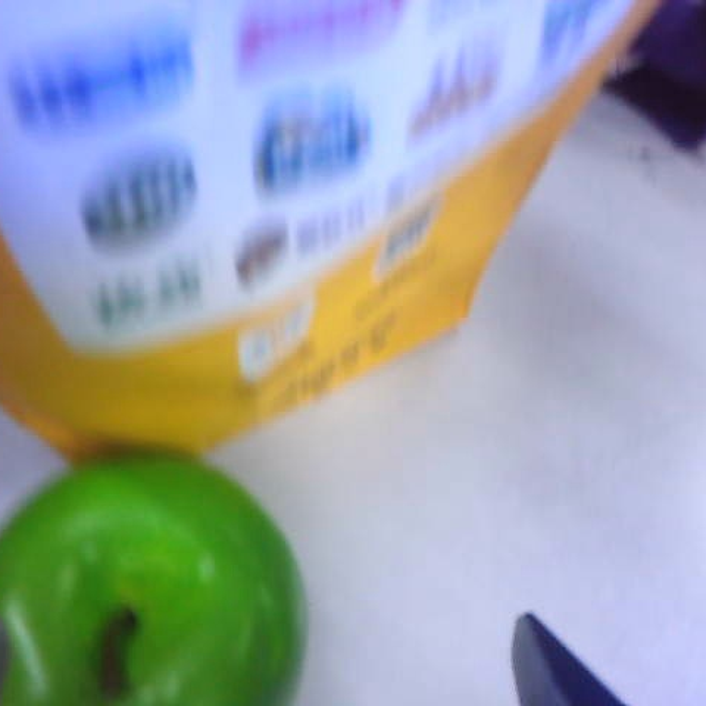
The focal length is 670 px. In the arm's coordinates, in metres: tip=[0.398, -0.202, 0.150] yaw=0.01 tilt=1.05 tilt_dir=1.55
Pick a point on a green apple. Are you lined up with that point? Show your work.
Green apple: pixel (140, 584)
Spot straight below the gripper: (262, 666)
Error right in the picture ≈ -0.027 m
Error up in the picture ≈ 0.015 m
Picture right, in the arm's axes = (cos(yaw), sin(yaw)) = (cos(0.01), sin(0.01)) = (1.000, 0.010)
Picture up, in the arm's axes = (-sin(yaw), cos(yaw)) = (-0.010, 1.000)
Move = error right · picture right + error up · picture up = -0.027 · (1.000, 0.010) + 0.015 · (-0.010, 1.000) = (-0.027, 0.015) m
New position = tip + move = (0.398, -0.202) + (-0.027, 0.015) = (0.371, -0.187) m
Distance to move = √((-0.027)² + 0.015²) = 0.031 m
Lined up (within 0.02 m)? 0.031 ≥ 0.02, so no
